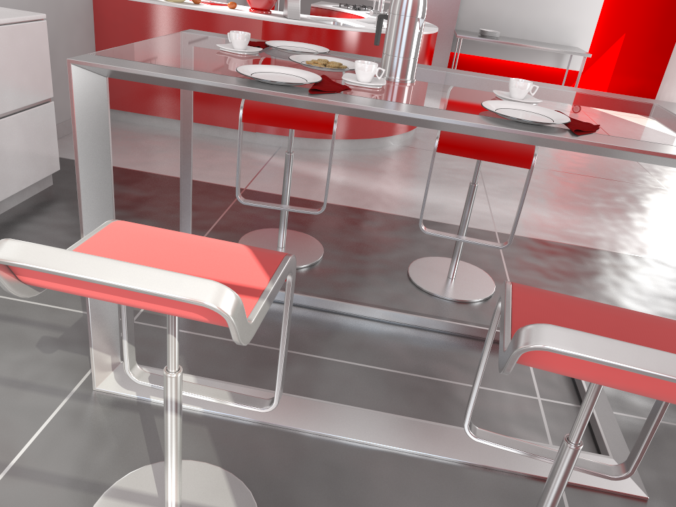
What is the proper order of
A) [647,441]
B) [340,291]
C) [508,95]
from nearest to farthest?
[647,441] < [508,95] < [340,291]

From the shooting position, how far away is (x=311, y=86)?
1.45 meters

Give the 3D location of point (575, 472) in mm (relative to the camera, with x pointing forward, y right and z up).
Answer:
(1740, 705, -650)

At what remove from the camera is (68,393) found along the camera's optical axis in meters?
1.80

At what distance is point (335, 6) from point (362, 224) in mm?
3165

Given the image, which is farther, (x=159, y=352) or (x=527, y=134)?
(x=159, y=352)

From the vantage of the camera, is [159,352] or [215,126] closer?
[159,352]

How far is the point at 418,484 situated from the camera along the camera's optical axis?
1.66 metres

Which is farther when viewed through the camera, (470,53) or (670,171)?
(470,53)

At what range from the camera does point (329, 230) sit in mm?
3116

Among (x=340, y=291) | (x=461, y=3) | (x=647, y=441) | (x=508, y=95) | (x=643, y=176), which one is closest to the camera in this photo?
(x=647, y=441)

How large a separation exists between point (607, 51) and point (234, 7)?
18.3 feet

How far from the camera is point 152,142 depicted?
13.3ft

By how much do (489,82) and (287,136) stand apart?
8.62ft

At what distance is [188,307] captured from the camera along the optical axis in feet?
2.97

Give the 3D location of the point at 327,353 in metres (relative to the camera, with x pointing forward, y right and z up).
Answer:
(2.15, -0.04, -0.37)

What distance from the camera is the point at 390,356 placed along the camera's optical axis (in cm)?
218

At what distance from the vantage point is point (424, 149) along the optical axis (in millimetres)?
4766

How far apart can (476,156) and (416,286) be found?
26.5 inches

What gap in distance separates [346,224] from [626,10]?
20.4 ft

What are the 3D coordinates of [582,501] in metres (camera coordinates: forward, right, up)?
(1.67, 0.70, -0.71)

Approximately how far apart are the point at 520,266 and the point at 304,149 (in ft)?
6.49

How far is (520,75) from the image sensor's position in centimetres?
789
